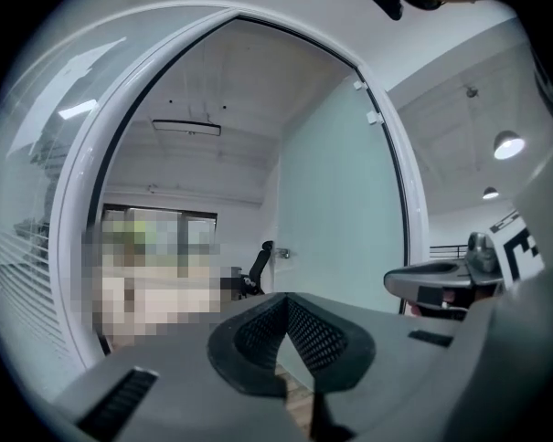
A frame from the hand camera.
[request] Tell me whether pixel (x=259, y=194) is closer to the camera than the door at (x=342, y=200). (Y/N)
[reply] N.
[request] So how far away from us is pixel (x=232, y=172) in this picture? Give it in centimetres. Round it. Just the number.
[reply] 348
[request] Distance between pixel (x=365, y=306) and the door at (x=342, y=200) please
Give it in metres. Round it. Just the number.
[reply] 0.55
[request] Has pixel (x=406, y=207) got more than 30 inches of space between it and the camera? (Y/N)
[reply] N.
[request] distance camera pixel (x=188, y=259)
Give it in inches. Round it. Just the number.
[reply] 127
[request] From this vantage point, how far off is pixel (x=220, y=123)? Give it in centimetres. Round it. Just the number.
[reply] 244
